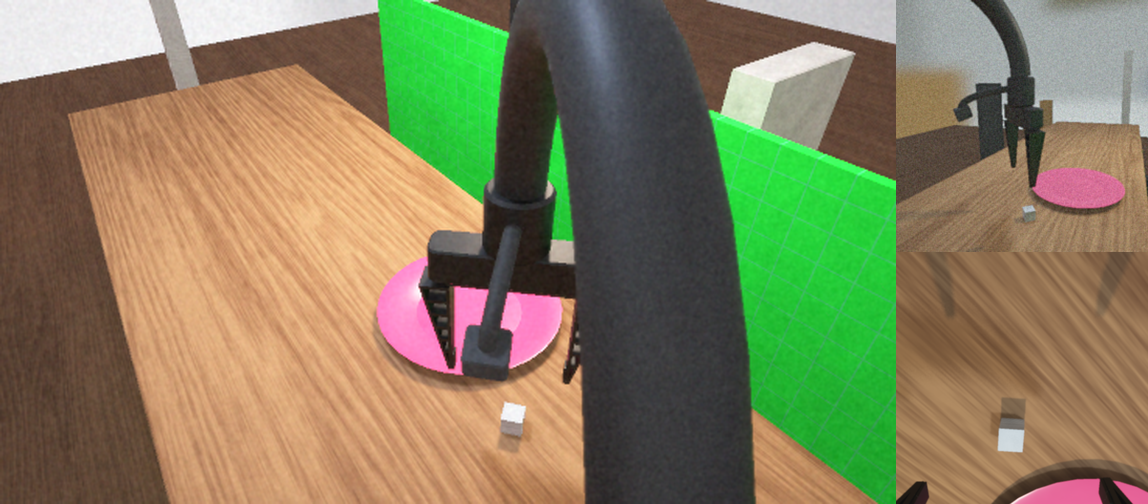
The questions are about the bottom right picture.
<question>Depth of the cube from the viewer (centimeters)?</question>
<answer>22.9</answer>
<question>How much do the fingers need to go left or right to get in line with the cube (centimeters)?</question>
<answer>left: 0.7</answer>
